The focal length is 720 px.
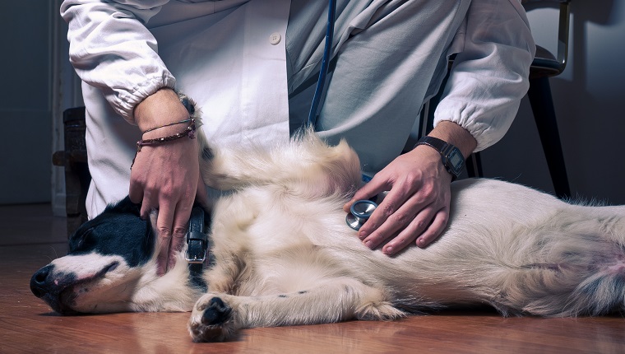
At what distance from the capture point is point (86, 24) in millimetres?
1373

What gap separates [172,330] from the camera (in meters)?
1.09

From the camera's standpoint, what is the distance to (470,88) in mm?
1452

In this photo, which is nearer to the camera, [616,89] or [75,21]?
[75,21]

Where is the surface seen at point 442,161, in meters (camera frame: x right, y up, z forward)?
(0.24, 0.03, 1.32)

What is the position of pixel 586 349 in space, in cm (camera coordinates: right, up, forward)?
(37, -23, 97)

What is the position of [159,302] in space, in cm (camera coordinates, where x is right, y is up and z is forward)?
(-27, -22, 125)

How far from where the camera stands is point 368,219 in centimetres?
125

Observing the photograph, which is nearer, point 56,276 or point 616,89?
point 56,276

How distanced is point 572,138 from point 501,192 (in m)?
1.47

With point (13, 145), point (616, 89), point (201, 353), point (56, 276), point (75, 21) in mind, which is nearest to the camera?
point (201, 353)

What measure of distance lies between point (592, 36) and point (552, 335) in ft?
6.08

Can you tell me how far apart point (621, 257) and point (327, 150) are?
554mm

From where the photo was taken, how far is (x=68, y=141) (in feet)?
8.89

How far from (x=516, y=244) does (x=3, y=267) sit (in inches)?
52.9

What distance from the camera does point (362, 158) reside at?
156cm

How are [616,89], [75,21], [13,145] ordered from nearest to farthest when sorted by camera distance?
1. [75,21]
2. [616,89]
3. [13,145]

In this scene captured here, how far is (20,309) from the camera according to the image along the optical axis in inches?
50.6

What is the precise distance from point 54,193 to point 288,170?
3.52m

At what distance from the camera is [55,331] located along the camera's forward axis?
1.09 metres

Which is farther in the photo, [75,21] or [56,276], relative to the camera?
[75,21]

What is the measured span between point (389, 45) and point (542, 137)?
1.06 metres

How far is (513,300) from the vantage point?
1.24 meters
